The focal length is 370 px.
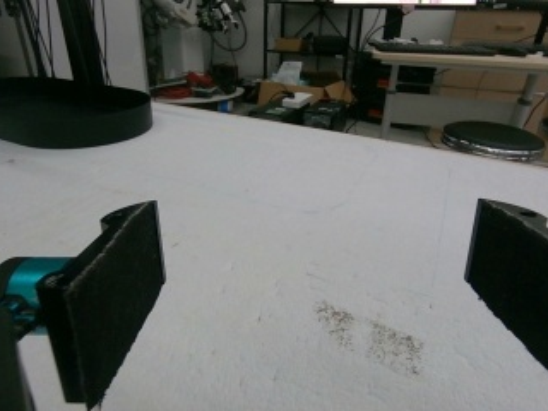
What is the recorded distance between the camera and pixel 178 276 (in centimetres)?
19.7

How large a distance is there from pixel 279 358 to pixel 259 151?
25.3cm

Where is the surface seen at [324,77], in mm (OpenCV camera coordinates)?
(363, -915, 2664)

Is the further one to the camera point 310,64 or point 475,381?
point 310,64

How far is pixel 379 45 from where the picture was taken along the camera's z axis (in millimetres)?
1341

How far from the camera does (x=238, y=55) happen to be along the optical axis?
2908 millimetres

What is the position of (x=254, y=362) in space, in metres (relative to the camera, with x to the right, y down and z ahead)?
(-0.008, 0.064, 0.150)

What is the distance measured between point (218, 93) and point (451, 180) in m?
2.124

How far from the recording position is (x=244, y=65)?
2.931 metres

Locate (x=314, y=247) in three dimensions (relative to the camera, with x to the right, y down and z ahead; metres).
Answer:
(0.024, 0.025, 0.224)

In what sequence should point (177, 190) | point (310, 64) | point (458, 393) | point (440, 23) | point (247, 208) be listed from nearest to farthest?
point (458, 393)
point (247, 208)
point (177, 190)
point (440, 23)
point (310, 64)

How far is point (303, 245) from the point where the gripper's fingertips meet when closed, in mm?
116

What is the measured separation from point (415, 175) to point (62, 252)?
278mm

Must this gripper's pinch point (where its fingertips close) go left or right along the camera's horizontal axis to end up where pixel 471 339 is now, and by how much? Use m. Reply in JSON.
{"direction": "right", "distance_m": 0.078}

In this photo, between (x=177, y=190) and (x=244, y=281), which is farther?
(x=177, y=190)

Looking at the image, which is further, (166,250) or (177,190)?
(177,190)

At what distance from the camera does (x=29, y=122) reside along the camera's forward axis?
1.170ft

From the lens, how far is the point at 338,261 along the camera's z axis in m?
0.213

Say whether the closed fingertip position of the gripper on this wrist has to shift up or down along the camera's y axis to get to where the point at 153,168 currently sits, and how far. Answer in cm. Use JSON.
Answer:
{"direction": "up", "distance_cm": 4.1}

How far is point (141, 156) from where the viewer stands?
35.3 centimetres

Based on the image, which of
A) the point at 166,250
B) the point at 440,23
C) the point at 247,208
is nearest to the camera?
the point at 166,250

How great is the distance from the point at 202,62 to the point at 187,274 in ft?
9.321

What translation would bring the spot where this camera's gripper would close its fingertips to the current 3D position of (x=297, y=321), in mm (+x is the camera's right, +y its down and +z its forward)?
(2, 45, 59)

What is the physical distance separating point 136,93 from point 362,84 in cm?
236.0

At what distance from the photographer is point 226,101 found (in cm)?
222.5

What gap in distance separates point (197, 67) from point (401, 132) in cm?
153.0

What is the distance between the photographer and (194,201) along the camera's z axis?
0.275 m
